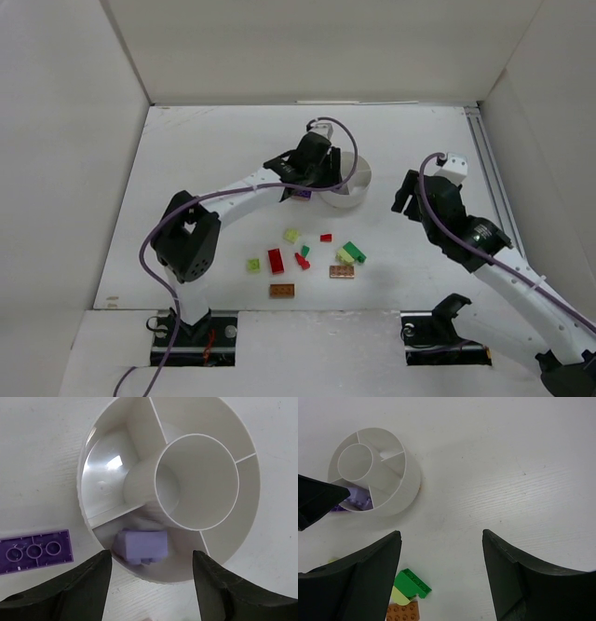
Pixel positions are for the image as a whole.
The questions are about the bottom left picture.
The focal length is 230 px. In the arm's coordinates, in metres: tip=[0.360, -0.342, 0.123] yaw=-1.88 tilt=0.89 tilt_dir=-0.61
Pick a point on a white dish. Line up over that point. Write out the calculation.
White dish: at (103, 475)
Going straight down, the gripper lands at: (139, 549)
Error right in the image ≈ -0.018 m
Error up in the image ≈ 0.069 m
Image right, in the arm's axes = (cos(yaw), sin(yaw)) = (cos(-1.88), sin(-1.88)) = (-0.304, -0.953)
Image up, in the arm's axes = (-sin(yaw), cos(yaw)) = (0.953, -0.304)
Move = error right · image right + error up · image up = -0.018 · (-0.304, -0.953) + 0.069 · (0.953, -0.304) = (0.071, -0.004) m
New position = tip + move = (0.360, -0.342) + (0.071, -0.004) = (0.431, -0.346) m
Distance to move = √(0.071² + (-0.004)²) = 0.071 m
Lined up to begin with (within 0.02 m)? 0.071 ≥ 0.02, so no
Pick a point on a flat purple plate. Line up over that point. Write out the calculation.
Flat purple plate: at (30, 552)
Going straight down, the gripper lands at: (139, 549)
Error right in the image ≈ -0.085 m
Error up in the image ≈ -0.005 m
Image right, in the arm's axes = (cos(yaw), sin(yaw)) = (cos(-1.88), sin(-1.88)) = (-0.304, -0.953)
Image up, in the arm's axes = (-sin(yaw), cos(yaw)) = (0.953, -0.304)
Move = error right · image right + error up · image up = -0.085 · (-0.304, -0.953) + (-0.005) · (0.953, -0.304) = (0.021, 0.083) m
New position = tip + move = (0.360, -0.342) + (0.021, 0.083) = (0.381, -0.259) m
Distance to move = √(0.021² + 0.083²) = 0.086 m
Lined up to begin with (within 0.02 m)? 0.086 ≥ 0.02, so no
